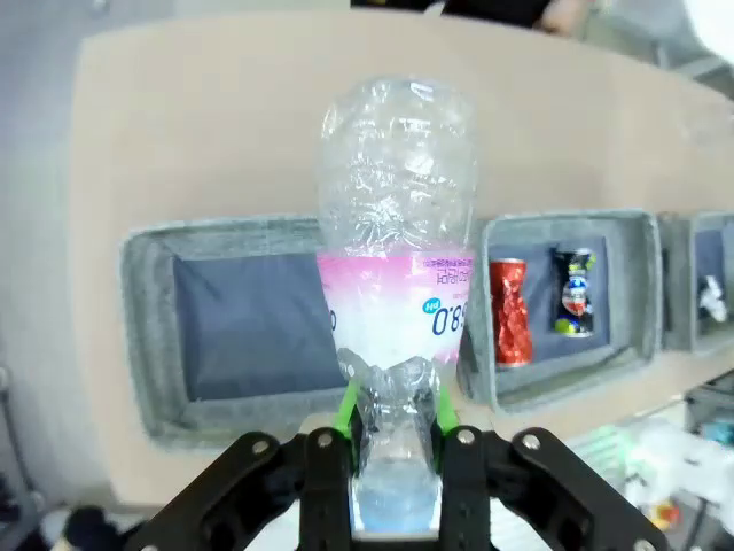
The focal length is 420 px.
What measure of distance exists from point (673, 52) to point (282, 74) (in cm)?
222.4

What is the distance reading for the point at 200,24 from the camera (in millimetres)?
413

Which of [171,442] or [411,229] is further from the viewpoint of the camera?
[171,442]

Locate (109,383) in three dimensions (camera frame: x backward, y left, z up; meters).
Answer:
(-0.410, 0.308, -0.120)

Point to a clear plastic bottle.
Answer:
(396, 265)

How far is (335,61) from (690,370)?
0.770m

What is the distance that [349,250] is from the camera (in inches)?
4.37

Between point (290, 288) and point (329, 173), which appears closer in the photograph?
point (329, 173)

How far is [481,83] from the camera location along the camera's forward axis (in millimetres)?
488

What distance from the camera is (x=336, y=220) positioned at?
11.2cm

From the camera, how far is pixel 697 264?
579 mm

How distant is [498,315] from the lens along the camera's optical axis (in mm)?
459

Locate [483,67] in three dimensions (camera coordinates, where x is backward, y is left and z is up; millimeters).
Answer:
(-488, -147, 284)

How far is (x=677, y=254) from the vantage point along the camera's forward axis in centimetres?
50.6

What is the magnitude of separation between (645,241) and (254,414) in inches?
21.50

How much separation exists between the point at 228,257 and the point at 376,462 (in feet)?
1.159

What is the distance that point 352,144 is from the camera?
109 mm

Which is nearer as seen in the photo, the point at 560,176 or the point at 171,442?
the point at 171,442
